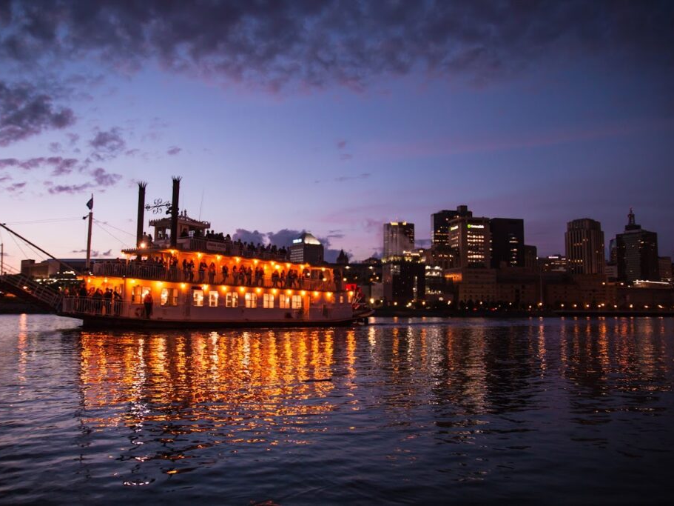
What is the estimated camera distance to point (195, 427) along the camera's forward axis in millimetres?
10893

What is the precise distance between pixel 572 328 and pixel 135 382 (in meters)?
73.3

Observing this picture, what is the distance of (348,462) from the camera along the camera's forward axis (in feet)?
29.0

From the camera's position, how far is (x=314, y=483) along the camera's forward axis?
25.7 feet

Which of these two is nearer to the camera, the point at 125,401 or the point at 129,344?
the point at 125,401

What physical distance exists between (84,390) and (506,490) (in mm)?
11278

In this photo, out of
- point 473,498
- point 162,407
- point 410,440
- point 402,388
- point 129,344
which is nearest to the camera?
point 473,498

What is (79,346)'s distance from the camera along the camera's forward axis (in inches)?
1093

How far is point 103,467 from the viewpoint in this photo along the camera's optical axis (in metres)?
8.31

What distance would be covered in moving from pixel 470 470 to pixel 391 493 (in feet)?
5.76

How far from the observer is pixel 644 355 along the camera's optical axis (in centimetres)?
3111

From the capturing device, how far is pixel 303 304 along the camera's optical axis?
185ft

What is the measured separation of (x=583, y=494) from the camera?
25.6 ft

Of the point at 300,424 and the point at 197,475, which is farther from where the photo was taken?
the point at 300,424

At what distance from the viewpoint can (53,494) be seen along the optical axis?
7.24 m

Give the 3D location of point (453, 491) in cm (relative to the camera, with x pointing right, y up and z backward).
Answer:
(158, -324, -769)

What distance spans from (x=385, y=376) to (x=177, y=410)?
8630 mm

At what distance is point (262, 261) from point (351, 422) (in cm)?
4131

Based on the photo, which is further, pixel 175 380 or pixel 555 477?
pixel 175 380

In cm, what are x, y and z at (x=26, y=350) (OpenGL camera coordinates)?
(-1461, -457, -2600)

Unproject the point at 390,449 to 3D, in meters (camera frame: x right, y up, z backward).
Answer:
(0.91, -3.38, -9.71)

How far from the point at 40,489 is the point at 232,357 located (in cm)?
1663

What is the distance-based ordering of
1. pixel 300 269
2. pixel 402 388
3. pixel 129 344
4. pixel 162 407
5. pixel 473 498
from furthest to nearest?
pixel 300 269 → pixel 129 344 → pixel 402 388 → pixel 162 407 → pixel 473 498
